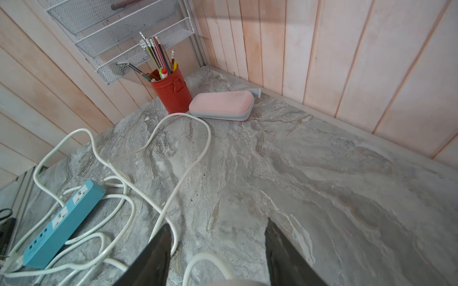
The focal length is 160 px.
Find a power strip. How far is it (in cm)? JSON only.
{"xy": [43, 248], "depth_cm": 30.0}
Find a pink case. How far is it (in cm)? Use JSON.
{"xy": [229, 105], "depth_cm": 38.9}
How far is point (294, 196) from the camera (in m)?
0.257
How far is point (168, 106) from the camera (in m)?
0.482
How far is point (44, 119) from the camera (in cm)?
53.2
